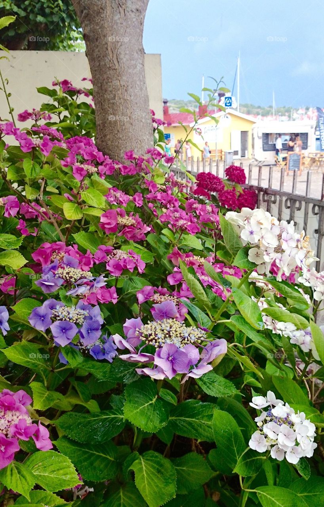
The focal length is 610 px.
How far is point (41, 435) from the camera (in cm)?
90.3
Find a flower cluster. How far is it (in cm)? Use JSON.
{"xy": [169, 345], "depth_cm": 89.1}
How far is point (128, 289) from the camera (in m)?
1.237
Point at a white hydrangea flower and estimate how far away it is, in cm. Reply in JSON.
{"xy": [282, 430], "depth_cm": 92.0}
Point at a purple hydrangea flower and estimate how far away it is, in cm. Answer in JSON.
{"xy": [172, 360], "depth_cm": 90.0}
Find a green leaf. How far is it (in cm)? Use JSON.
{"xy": [92, 425], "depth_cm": 97.1}
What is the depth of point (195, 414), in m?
0.961
